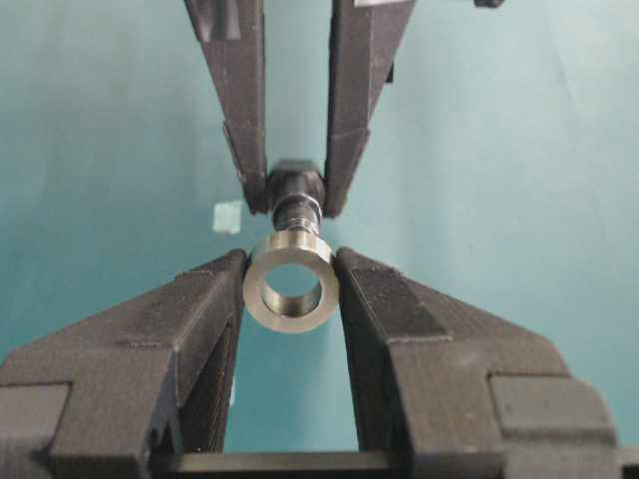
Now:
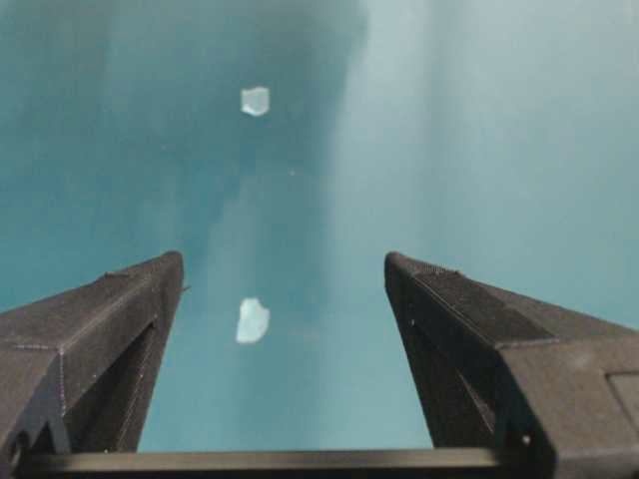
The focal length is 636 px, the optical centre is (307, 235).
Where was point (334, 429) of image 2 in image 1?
out of view
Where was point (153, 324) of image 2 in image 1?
on the gripper
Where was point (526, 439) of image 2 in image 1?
on the gripper
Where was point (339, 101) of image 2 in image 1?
[322, 379]
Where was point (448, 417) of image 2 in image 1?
on the gripper
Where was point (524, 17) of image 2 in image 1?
[523, 273]
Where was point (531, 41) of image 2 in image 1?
[533, 300]
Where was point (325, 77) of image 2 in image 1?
[305, 351]
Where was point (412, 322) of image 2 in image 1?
on the gripper
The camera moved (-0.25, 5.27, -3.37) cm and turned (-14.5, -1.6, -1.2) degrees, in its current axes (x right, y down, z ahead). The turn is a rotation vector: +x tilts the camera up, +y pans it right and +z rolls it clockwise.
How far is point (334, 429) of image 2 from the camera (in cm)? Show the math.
In image 1: out of view, so can't triangulate
Depth ≈ 24.7 cm
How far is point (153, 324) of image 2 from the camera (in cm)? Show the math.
In image 1: it moves with the camera, so can't triangulate
Depth ≈ 13.1 cm
